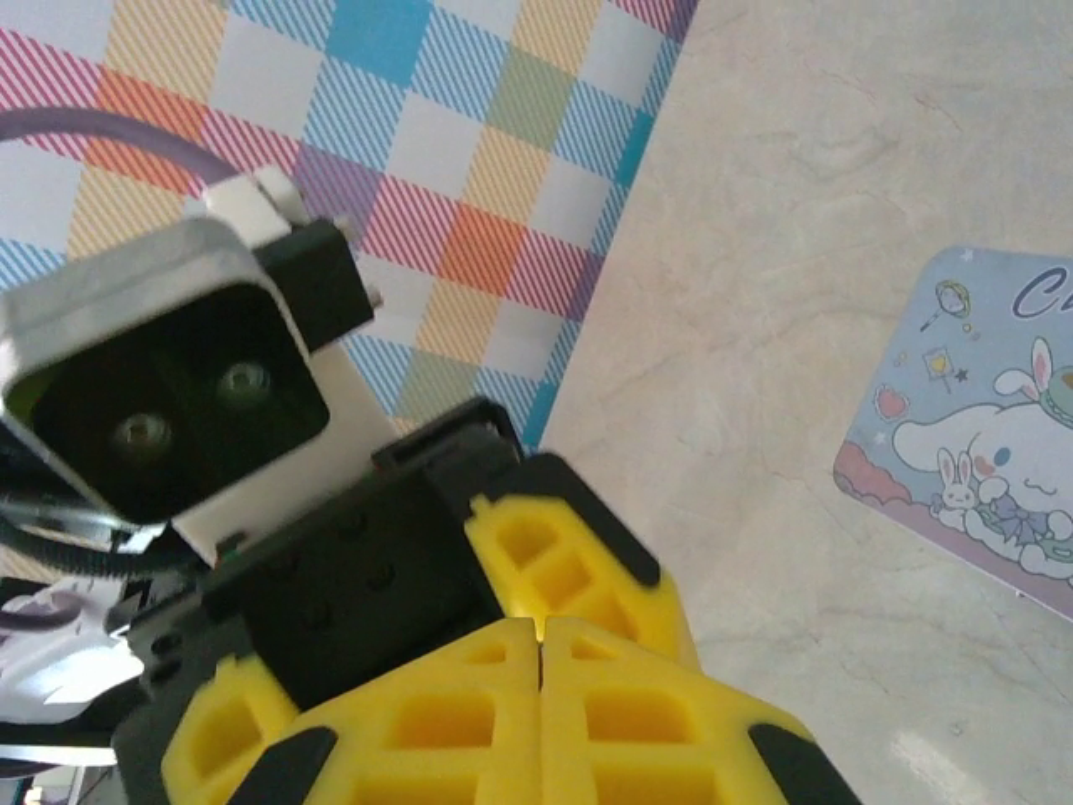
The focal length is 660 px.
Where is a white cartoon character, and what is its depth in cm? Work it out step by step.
Location: (956, 502)
Edge pixels: (951, 528), (960, 454)
Span in pixels = sqrt((960 - 951)^2 + (528 - 454)^2) = 75 px
Real span ≈ 3.2 cm
Distance from the camera = focal length * real span / span in pixels = 660 * 3.2 / 75 = 28.2 cm
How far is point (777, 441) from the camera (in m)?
0.472
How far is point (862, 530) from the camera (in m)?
0.397
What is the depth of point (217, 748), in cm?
10.9
